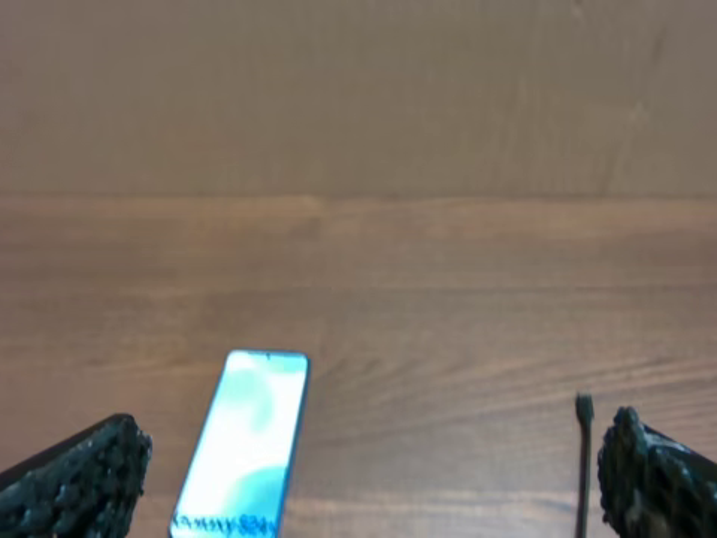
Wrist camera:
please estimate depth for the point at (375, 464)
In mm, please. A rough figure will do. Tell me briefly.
Roughly 371 mm from the viewpoint.

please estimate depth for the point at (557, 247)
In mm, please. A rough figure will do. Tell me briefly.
Roughly 547 mm from the viewpoint.

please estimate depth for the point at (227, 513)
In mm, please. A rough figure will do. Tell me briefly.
Roughly 341 mm from the viewpoint.

